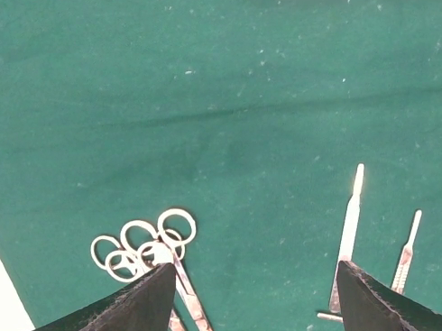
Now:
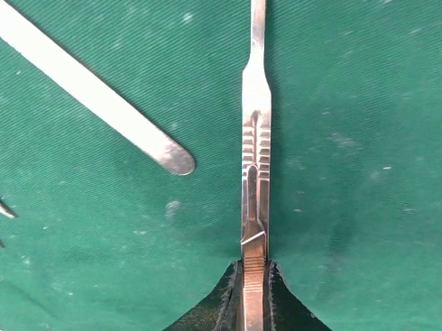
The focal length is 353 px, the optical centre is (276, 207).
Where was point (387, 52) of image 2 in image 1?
[397, 255]
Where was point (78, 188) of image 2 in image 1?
[263, 327]
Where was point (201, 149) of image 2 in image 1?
[326, 300]
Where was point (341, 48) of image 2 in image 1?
[381, 256]
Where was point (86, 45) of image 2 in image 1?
[285, 268]
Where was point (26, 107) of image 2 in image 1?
[251, 294]
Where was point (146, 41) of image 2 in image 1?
[309, 264]
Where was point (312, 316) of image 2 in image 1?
on the gripper
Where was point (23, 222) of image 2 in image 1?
out of view
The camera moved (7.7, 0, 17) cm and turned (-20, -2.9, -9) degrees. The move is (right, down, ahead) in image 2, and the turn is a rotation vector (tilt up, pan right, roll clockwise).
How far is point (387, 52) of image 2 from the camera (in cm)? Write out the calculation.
Match in image 1: (397, 255)
Lens distortion: small
With the camera's turn undone = (397, 255) rotated by (20, 2.9, 9) degrees = (419, 151)
Parallax in y = 151 − 52 = 99 px
Pixels from centre = 151 − 207 = -56 px
Depth = (focal length × move down − pixels from centre × move ahead) / parallax = (353 × 0 − (-56) × 17) / 99 = (0 − (-952)) / 99 = 952 / 99 = 9.6 cm
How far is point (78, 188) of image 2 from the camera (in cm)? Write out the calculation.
Match in image 1: (263, 327)
Lens distortion: small
With the camera's turn undone = (263, 327) rotated by (20, 2.9, 9) degrees = (273, 198)
Parallax in x = 273 − 78 = 195 px
Pixels from centre = 273 − 276 = -3 px
Depth = (focal length × move right − pixels from centre × move ahead) / parallax = (353 × 7.7 − (-3) × 17) / 195 = (2718.1 − (-51)) / 195 = 2769.1 / 195 = 14.2 cm
